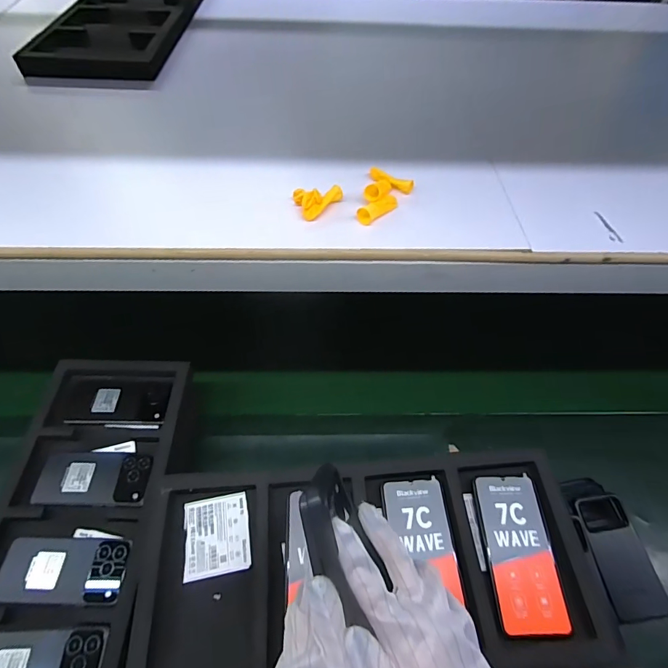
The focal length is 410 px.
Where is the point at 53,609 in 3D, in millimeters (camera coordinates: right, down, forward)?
(-350, 343, 516)

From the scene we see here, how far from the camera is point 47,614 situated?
51.3cm

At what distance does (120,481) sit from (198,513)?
0.181m

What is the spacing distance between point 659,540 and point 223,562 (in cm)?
71.4

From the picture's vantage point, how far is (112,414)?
0.665 meters

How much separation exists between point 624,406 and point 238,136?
1038 millimetres

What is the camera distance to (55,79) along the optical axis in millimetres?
719

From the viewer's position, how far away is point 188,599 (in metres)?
0.448

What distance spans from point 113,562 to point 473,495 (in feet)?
1.558

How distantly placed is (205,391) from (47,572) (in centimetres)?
37.0

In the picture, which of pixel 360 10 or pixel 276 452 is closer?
pixel 276 452

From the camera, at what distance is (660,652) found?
0.640m

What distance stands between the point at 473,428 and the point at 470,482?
0.283 meters

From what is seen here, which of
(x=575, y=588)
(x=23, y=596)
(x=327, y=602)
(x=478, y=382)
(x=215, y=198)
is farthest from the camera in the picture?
(x=478, y=382)

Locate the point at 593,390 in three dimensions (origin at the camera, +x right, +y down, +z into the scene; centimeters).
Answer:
(61.4, 13.2, 97.2)

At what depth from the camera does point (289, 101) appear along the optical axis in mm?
836

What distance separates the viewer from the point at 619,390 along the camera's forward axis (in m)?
0.944

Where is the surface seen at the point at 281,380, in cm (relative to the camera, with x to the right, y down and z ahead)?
(-12.2, 10.6, 94.8)

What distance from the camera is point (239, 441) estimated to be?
0.730 meters

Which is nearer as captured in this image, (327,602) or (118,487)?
(327,602)

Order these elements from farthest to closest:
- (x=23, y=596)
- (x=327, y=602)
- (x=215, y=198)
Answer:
(x=215, y=198)
(x=23, y=596)
(x=327, y=602)

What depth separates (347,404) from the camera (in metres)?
1.030

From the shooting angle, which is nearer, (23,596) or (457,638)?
(457,638)
